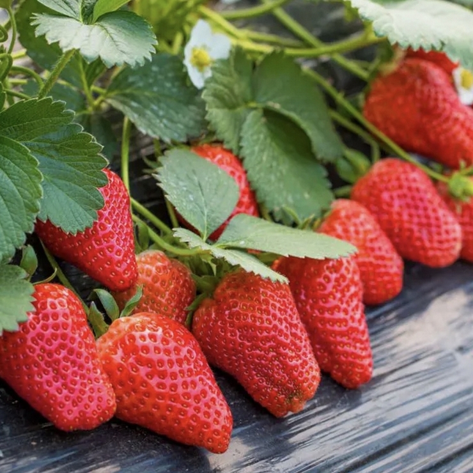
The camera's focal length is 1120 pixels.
Query: Width of the green stem located at <372, 126> please.
Result: 0.003 metres
Query: What's the grasp width for the red strawberry located at <259, 341>?
Result: 0.033 metres
Query: size check: the white strawberry flower located at <204, 52> or the red strawberry located at <259, 341>, which wins?
Result: The red strawberry
Query: How far is the green stem located at <372, 126> from where the picture was taken?
Result: 0.488 metres
Query: Identify the one closer to the camera: the white strawberry flower located at <204, 52> or the red strawberry located at <259, 341>.
Result: The red strawberry
